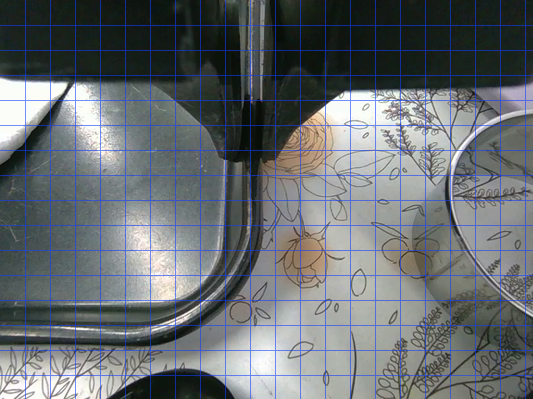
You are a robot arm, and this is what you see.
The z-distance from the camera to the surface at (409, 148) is 0.155 m.
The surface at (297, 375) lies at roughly 0.115 m from the camera.
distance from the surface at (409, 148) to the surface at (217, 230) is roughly 0.087 m
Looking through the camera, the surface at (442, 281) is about 0.122 m away.
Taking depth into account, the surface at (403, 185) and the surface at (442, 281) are 0.040 m apart.
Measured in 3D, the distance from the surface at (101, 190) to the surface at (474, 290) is 0.142 m.
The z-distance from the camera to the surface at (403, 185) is 0.146 m.
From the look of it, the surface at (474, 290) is 0.113 m from the camera.
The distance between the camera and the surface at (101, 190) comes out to 0.149 m.
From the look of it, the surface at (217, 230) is 0.140 m from the camera.
